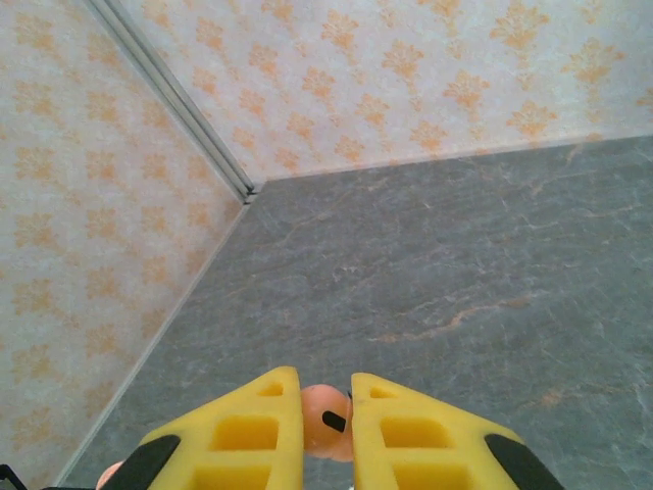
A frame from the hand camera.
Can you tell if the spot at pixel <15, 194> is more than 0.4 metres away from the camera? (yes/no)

yes

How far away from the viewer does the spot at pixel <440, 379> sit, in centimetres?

38 centimetres

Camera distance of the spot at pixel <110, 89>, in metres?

0.66 metres

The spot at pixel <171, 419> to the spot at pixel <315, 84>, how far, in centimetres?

52 centimetres

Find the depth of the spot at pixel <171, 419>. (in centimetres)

50 centimetres

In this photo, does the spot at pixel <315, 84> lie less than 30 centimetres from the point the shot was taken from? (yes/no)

no

